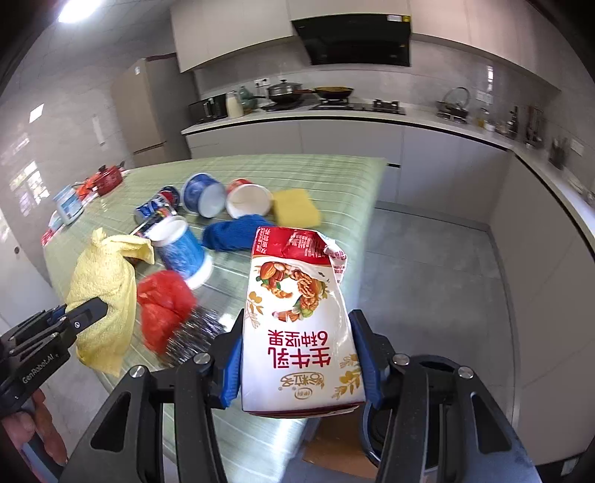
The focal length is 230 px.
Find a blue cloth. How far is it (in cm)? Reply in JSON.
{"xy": [234, 232], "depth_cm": 30.9}
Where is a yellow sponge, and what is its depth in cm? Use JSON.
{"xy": [295, 207], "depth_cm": 35.2}
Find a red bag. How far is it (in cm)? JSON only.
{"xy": [163, 304], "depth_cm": 21.9}
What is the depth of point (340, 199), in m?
0.400
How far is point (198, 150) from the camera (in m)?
2.037
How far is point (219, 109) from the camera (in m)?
1.784
